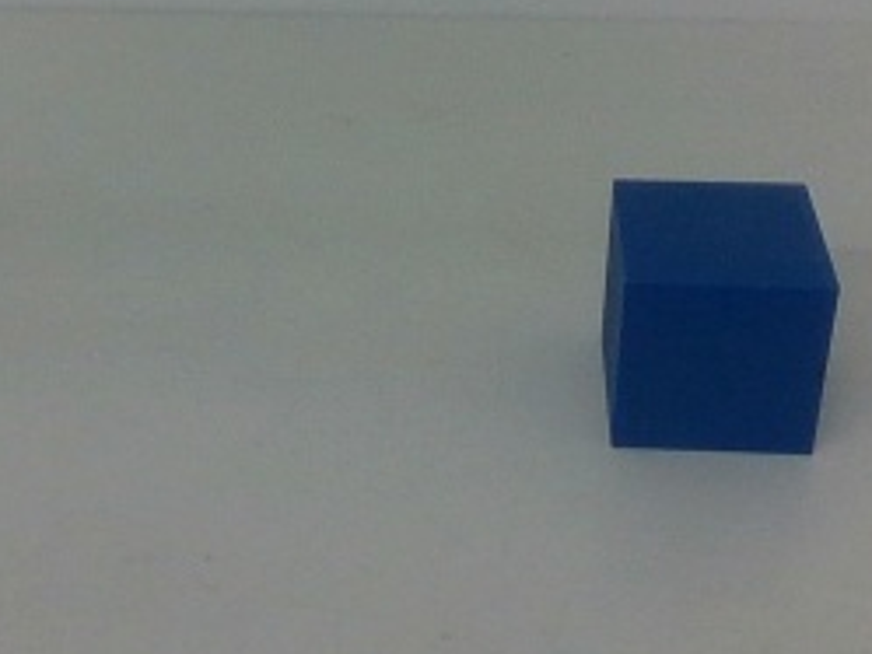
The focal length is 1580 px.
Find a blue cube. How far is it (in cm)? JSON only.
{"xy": [716, 274], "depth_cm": 36.5}
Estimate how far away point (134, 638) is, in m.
0.34
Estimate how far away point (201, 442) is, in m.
0.40
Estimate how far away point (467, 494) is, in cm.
38.6
